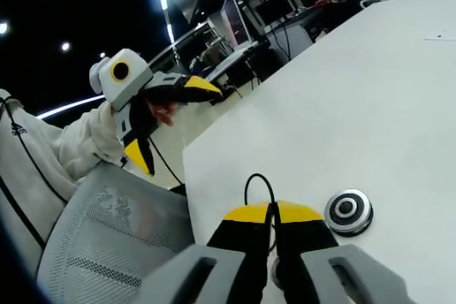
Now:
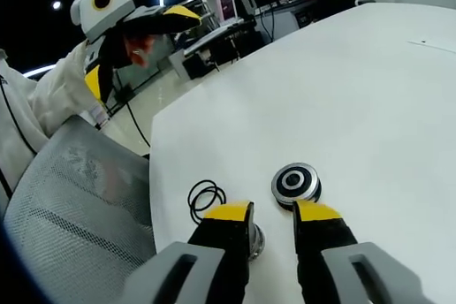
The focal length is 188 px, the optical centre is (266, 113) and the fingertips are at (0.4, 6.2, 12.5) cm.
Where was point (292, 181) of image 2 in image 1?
[345, 209]
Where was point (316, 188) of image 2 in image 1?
[369, 214]
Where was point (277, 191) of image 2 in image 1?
[330, 219]
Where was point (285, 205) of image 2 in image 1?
[340, 232]
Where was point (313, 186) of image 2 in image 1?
[366, 212]
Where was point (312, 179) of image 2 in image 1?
[364, 205]
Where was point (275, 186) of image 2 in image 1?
[328, 214]
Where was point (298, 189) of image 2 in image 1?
[351, 217]
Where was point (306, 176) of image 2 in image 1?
[358, 202]
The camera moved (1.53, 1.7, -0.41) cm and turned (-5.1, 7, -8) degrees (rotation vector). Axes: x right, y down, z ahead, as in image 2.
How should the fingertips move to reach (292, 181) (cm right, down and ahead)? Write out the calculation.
Same point in image 1: (345, 209)
Lens distortion: too large to triangulate
Depth ≈ 14.9 cm
Right of the camera ≈ 2.1 cm
Down from the camera ≈ 5.7 cm
From the fingertips = (right, down, depth) − fingertips = (2.1, 5.7, 14.9) − (0.4, 6.2, 12.5) = (1.7, -0.5, 2.4) cm
Between the fingers? no
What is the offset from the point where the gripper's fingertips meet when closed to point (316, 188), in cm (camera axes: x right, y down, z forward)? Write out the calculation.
Same point in image 1: (369, 214)
Lens distortion: too large to triangulate
Depth ≈ 13.9 cm
Right of the camera ≈ 4.0 cm
Down from the camera ≈ 6.1 cm
From the fingertips = (right, down, depth) − fingertips = (4.0, 6.1, 13.9) − (0.4, 6.2, 12.5) = (3.6, -0.1, 1.4) cm
Between the fingers? maybe
